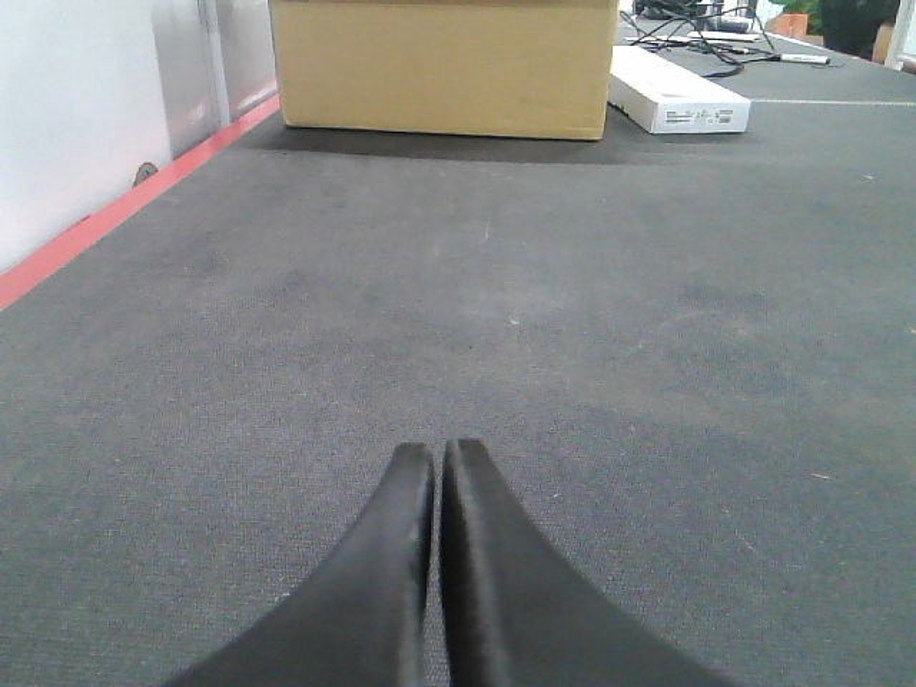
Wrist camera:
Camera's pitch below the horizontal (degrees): 30°
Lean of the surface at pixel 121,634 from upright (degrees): 90°
